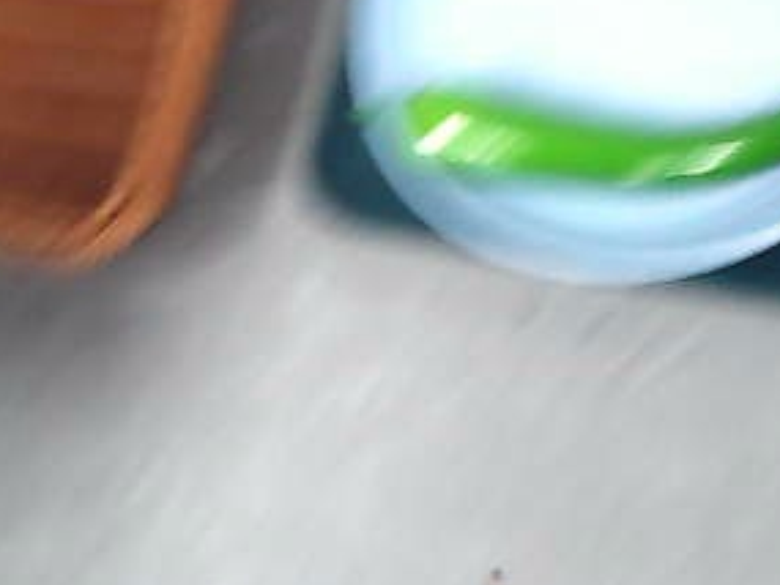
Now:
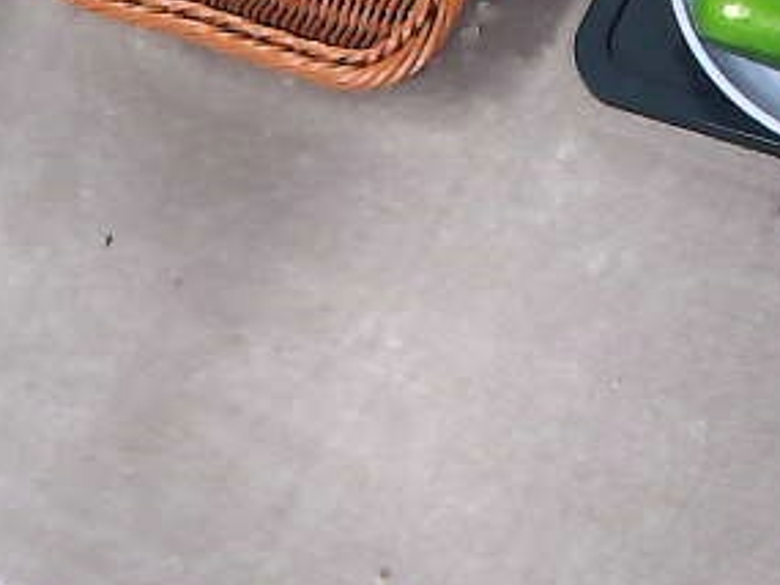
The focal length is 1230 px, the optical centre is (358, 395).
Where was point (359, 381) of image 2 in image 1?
[145, 553]
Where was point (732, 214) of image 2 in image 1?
[481, 327]
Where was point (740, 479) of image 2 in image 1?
out of view
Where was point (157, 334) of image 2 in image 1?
out of view
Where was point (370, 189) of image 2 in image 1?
[127, 350]
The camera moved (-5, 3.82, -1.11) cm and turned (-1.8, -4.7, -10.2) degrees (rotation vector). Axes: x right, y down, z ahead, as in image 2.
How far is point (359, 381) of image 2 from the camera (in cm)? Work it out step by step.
Same point in image 1: (145, 553)
Lens distortion: small
Corrected for the turn = (145, 553) rotated by (1.8, 4.7, 10.2) degrees = (227, 482)
Disparity in x = 227 - 359 = -132 px
Pixels from centre = 227 - 358 = -131 px
Depth = (focal length * move right - pixels from centre * move ahead) / disparity = (1230 * (-5) - (-131) * (-1.11)) / (-132) = (-6150 - 145.41) / (-132) = -6295.41 / (-132) = 47.7 cm
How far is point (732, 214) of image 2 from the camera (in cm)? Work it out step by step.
Same point in image 1: (481, 327)
Lens distortion: small
Corrected for the turn = (481, 327) rotated by (1.8, 4.7, 10.2) degrees = (598, 320)
Disparity in x = 598 - 732 = -134 px
Pixels from centre = 598 - 358 = 240 px
Depth = (focal length * move right - pixels from centre * move ahead) / disparity = (1230 * (-5) - 240 * (-1.11)) / (-134) = (-6150 - (-266.4)) / (-134) = -5883.6 / (-134) = 43.9 cm
